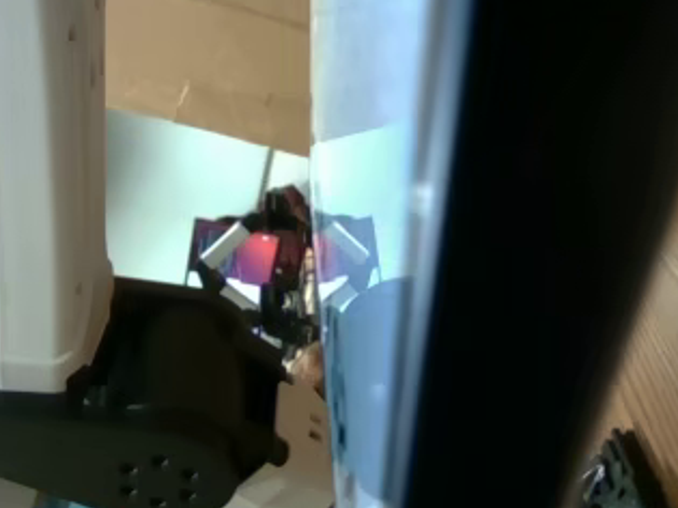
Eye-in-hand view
The distance between the camera and the point at (x=207, y=16) comes out to 0.796 metres.
Out of the point at (x=82, y=20) and the point at (x=287, y=5), the one further from the camera is the point at (x=287, y=5).
The 3D distance between the point at (x=175, y=160) and the point at (x=207, y=16) comes to 2.944 metres.
In this image, the point at (x=175, y=160) is behind the point at (x=179, y=431) by roughly 3.379 metres.
The point at (x=153, y=212) has a depth from the camera of 3.717 metres.
